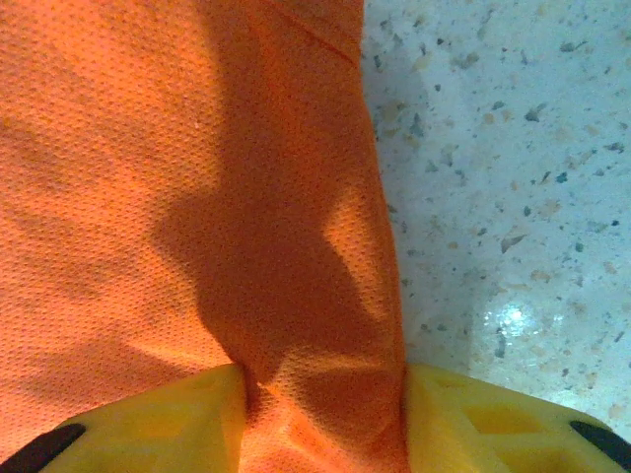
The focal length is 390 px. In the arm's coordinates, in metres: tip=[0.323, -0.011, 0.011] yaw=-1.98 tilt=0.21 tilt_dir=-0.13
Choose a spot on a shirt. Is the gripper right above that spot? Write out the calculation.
Shirt: pixel (335, 197)
Spot straight below the gripper: (322, 383)
Gap right in the picture ≈ 0.003 m
Gap up in the picture ≈ 0.046 m
Picture right, in the arm's axes = (cos(yaw), sin(yaw)) = (cos(-1.98), sin(-1.98)) = (-0.398, -0.917)
Picture up, in the arm's axes = (-sin(yaw), cos(yaw)) = (0.917, -0.398)
Move = gap right * picture right + gap up * picture up = 0.003 * (-0.398, -0.917) + 0.046 * (0.917, -0.398) = (0.041, -0.021) m
New position = tip + move = (0.323, -0.011) + (0.041, -0.021) = (0.364, -0.032) m
Length of the move = sqrt(0.041^2 + (-0.021)^2) = 0.046 m
Lined up (within 0.02 m)? 0.046 >= 0.02, so no
